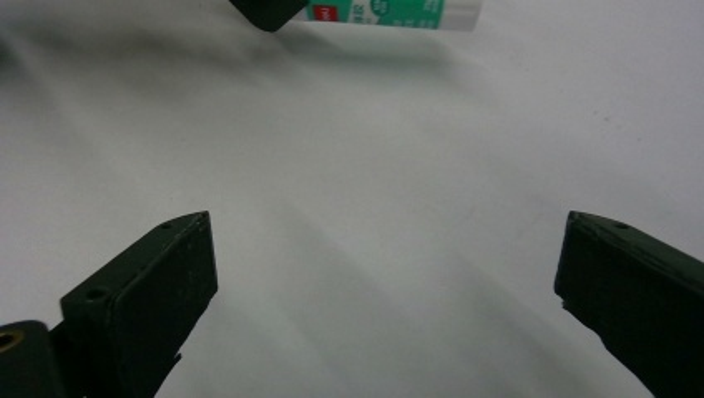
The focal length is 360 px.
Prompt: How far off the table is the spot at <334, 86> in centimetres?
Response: 0.0 cm

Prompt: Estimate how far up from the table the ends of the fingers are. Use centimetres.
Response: 2.1 cm

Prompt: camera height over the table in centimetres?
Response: 12.2 cm

